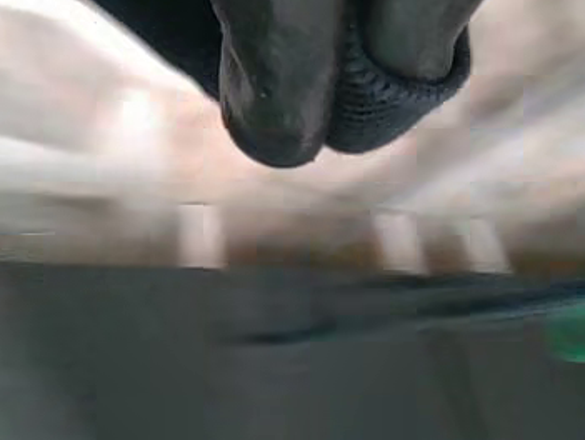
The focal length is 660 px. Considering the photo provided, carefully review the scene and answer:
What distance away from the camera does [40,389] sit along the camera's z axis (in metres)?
0.899

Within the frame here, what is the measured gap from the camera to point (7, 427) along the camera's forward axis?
874mm

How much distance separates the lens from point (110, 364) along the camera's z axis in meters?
0.927

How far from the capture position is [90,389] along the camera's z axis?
2.975 feet
